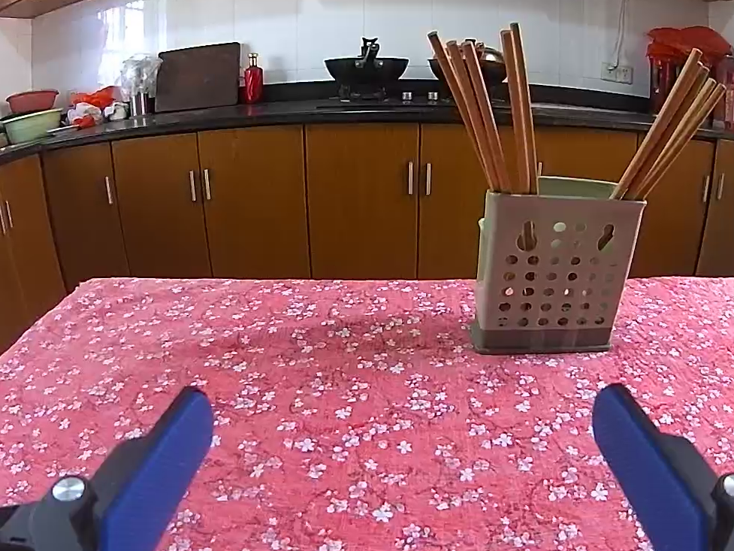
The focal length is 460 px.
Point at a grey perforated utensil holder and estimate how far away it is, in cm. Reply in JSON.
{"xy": [555, 252], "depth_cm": 34.4}
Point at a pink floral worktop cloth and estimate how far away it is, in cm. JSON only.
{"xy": [405, 541], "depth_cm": 20.8}
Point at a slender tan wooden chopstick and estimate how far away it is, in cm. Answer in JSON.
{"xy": [676, 104], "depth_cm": 26.9}
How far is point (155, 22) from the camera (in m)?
1.711
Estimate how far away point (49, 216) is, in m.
1.455
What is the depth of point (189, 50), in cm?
172.2
